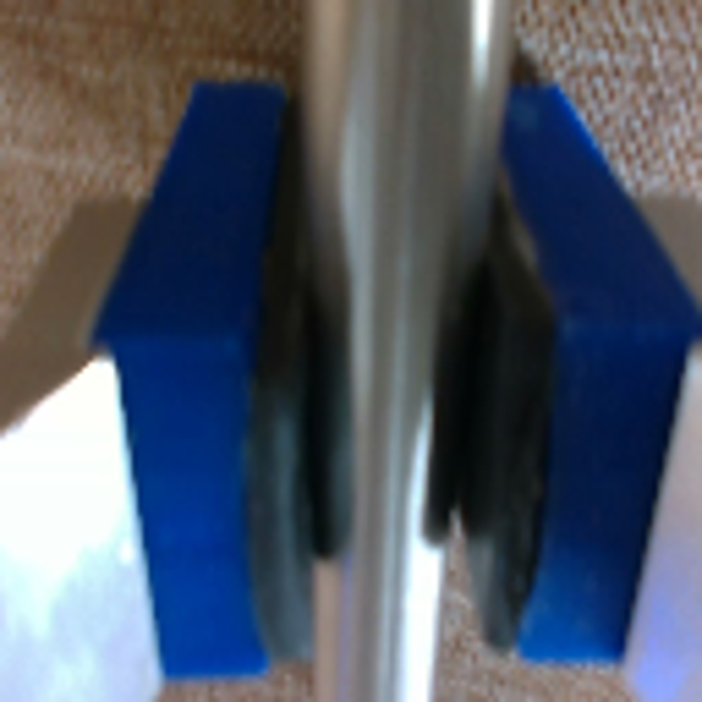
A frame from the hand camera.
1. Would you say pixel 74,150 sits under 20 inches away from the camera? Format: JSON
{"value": true}
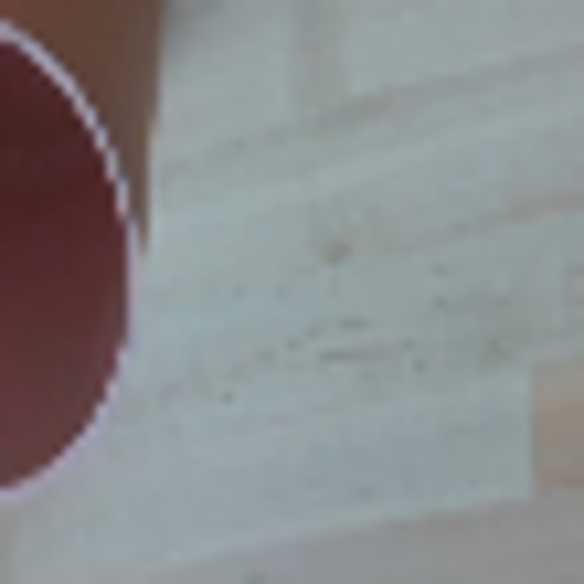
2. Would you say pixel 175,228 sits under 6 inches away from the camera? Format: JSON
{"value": false}
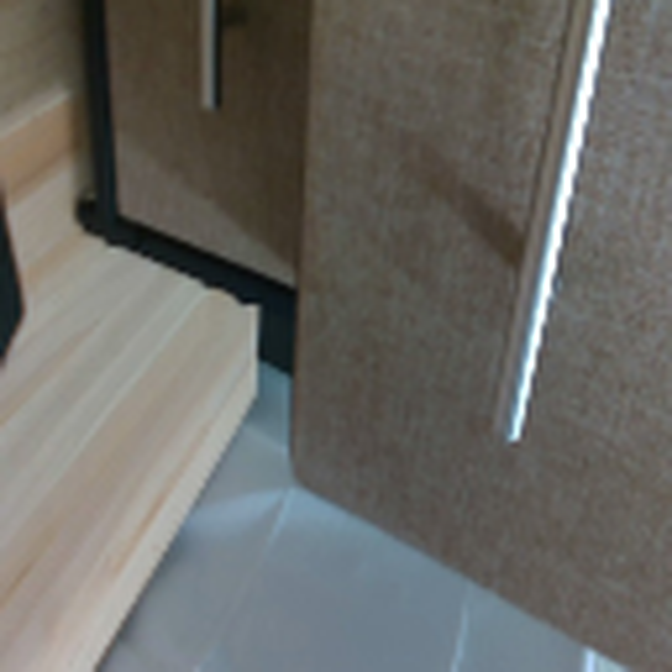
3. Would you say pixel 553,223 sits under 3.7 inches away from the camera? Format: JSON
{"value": false}
